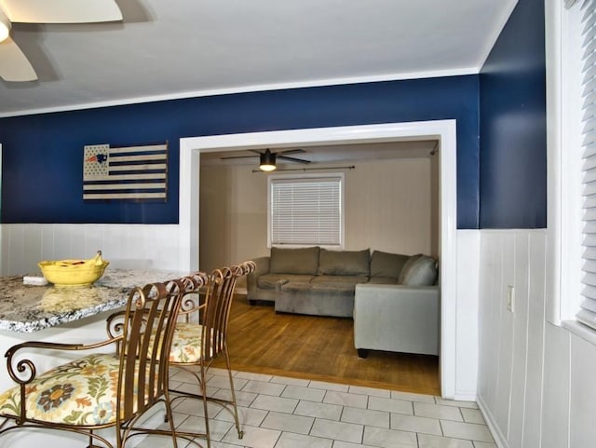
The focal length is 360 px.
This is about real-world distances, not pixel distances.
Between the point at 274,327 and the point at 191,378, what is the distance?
1.66 metres

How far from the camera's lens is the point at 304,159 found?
18.4 feet

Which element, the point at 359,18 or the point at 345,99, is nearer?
the point at 359,18

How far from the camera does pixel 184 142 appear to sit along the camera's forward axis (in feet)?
9.80

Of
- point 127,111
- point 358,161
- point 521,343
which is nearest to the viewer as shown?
point 521,343

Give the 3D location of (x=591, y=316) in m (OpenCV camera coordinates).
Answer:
(0.93, 0.29, 1.13)

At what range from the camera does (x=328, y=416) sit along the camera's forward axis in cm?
220

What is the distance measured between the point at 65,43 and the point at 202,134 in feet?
3.52

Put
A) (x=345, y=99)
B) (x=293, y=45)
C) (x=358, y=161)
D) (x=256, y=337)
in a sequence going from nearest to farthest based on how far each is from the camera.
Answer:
(x=293, y=45), (x=345, y=99), (x=256, y=337), (x=358, y=161)

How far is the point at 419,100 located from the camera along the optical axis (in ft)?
8.34

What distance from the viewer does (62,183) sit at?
133 inches

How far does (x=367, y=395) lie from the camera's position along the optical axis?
2.49 meters

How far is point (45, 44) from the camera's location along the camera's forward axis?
216 cm

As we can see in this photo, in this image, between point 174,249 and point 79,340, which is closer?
point 79,340

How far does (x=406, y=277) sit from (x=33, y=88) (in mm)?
3625

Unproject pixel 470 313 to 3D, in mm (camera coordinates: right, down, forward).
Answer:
(1160, 600, 2387)

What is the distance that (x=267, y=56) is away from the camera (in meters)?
2.33

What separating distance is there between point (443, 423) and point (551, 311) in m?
1.21

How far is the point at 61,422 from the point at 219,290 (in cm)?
75

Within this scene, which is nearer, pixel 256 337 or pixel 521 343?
pixel 521 343

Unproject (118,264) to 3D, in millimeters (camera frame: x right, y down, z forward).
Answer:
(-1582, 353, 3137)

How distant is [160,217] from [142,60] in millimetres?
1255

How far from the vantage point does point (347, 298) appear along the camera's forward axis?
4.66 m
